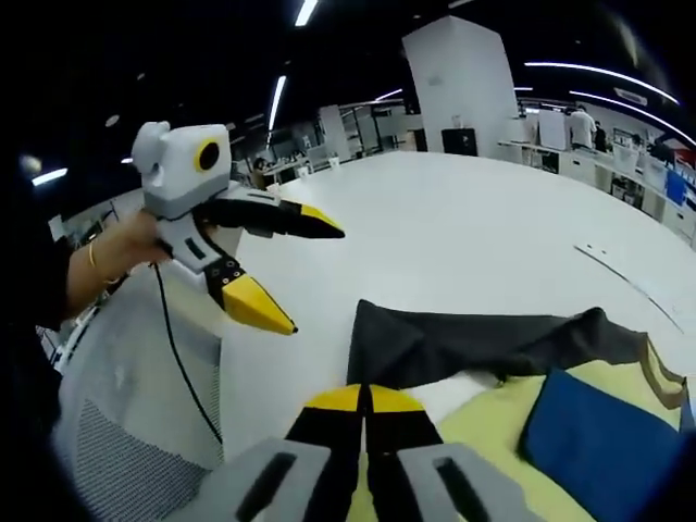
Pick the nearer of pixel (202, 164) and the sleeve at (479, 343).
pixel (202, 164)

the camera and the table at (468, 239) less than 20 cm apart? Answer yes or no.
No

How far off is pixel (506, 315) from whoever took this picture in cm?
20.1

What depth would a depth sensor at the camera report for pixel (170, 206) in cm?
11.3

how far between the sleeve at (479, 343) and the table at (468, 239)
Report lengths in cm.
22.0

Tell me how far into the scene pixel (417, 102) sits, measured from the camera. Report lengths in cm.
256.8

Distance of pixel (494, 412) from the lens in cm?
13.8

